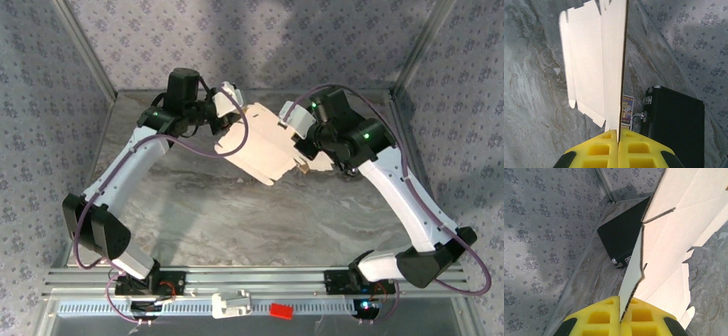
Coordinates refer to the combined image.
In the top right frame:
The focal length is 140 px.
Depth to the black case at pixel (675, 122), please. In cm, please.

40.8 centimetres or so.

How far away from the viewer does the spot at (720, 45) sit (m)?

Roughly 0.436 metres from the viewpoint.

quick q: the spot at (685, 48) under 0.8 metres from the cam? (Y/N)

Y

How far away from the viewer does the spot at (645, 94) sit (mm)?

Around 469 millimetres.

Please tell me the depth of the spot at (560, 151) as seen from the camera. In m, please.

Estimated at 0.340 metres.

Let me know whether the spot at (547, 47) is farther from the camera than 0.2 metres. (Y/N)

Y

